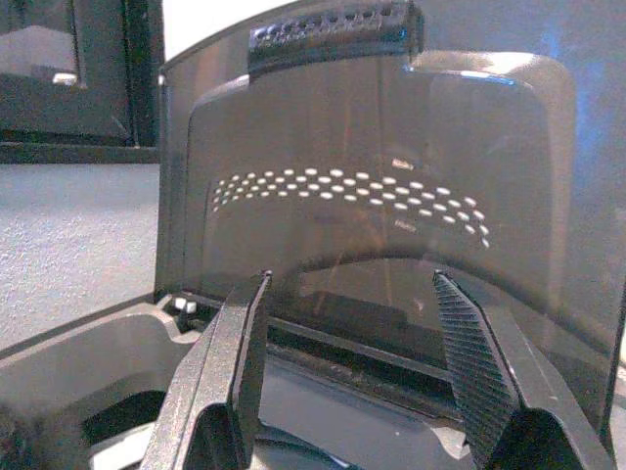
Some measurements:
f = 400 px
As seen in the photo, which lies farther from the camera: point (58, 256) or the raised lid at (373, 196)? point (58, 256)
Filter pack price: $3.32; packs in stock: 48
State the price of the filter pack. The filter pack costs $3.32.
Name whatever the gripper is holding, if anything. Nothing, it looks empty.
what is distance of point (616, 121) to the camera 21.1 cm
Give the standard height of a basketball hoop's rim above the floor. 10 feet (about 3.05 m)
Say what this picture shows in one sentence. A pair of open gripper fingers is in front of a grey plastic container or appliance with its tinted, perforated lid raised.
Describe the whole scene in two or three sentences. Two dark, ridged gripper fingers reach up in front of a large, smoky see-through lid that stands open. The lid has an arc of small oval holes across it and is joined to a grey plastic body below. A pale textured wall and a dark frame are visible on the left.
